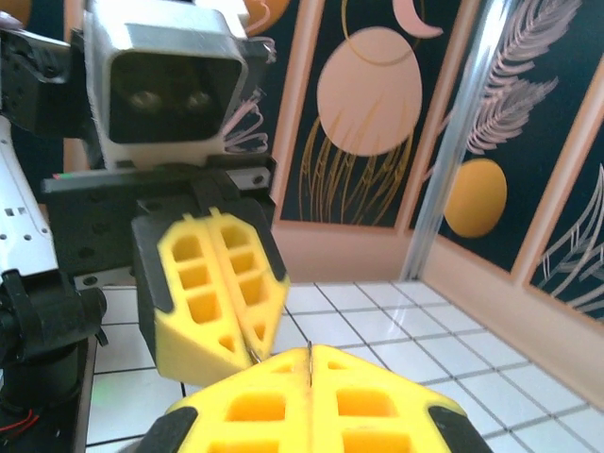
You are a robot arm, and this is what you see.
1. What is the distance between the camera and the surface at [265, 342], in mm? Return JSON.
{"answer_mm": 127}
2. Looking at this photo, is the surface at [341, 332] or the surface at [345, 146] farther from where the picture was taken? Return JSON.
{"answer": "surface at [345, 146]"}
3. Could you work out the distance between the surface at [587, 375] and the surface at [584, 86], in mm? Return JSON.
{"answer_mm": 500}
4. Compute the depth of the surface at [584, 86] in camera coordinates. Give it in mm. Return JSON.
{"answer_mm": 651}
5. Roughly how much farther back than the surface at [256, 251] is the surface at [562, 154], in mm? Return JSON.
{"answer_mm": 534}
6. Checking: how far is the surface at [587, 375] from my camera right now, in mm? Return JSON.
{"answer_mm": 626}
